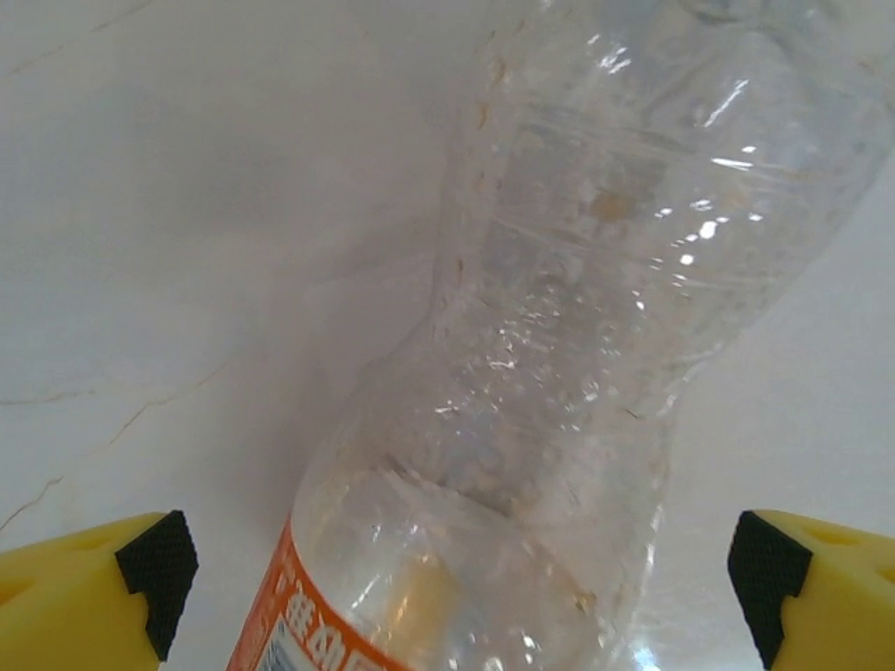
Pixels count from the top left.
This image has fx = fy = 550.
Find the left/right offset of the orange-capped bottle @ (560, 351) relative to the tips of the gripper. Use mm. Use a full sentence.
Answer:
For the fingers to line up with the orange-capped bottle @ (560, 351), the hand should shift 26 millimetres to the right.
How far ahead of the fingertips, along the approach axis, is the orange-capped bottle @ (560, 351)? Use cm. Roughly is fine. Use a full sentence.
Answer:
The approach depth from the fingertips to the orange-capped bottle @ (560, 351) is about 5 centimetres.
